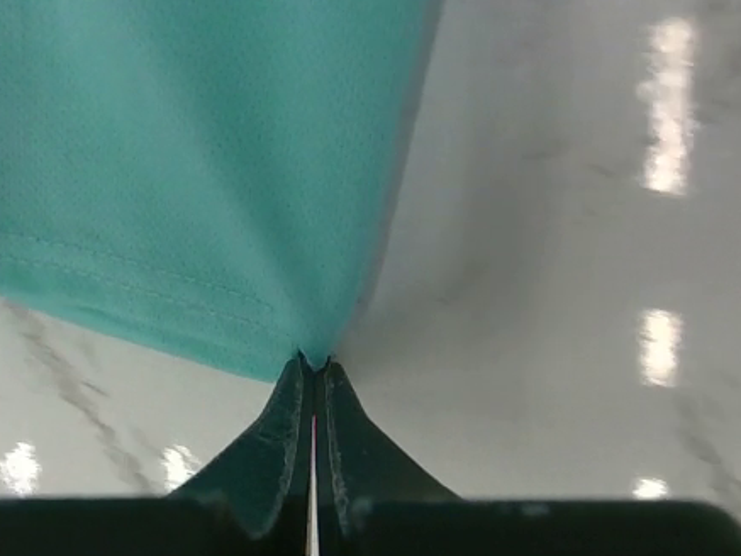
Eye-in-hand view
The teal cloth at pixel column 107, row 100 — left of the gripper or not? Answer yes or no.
Yes
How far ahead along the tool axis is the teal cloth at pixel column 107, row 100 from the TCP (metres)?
0.04 metres
